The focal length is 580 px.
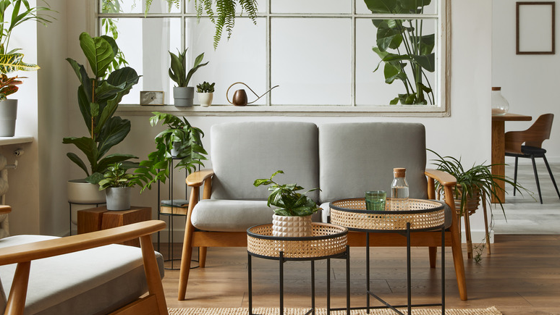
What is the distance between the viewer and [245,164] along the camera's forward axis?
10.6ft

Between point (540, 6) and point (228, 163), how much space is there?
25.8ft

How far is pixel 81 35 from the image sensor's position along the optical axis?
11.6 ft

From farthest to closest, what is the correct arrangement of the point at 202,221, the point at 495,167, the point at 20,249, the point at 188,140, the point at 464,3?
the point at 495,167 → the point at 464,3 → the point at 188,140 → the point at 202,221 → the point at 20,249

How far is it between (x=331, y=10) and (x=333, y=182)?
4.82 feet

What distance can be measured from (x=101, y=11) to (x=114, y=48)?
0.54m

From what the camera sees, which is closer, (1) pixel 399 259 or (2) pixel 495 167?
(1) pixel 399 259

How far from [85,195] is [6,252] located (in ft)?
7.82

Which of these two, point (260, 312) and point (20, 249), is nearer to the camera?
point (20, 249)

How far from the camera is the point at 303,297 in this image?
2.79 metres

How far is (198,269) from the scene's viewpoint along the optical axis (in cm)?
331

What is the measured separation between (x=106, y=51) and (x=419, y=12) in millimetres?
2161

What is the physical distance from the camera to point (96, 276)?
160 cm

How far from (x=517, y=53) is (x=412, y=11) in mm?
6018

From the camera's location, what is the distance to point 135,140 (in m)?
4.09

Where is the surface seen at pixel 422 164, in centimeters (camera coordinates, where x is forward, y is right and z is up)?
(325, 81, -4)

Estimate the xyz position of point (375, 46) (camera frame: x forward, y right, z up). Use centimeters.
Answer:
(410, 68, 79)

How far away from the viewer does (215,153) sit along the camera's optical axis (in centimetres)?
327

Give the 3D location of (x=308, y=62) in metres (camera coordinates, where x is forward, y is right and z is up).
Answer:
(4.12, 0.20, 0.68)

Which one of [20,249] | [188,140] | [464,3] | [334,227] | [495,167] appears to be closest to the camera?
[20,249]

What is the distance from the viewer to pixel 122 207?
3.49 meters

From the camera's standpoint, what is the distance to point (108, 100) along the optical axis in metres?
3.63

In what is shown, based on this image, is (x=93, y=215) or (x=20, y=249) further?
(x=93, y=215)
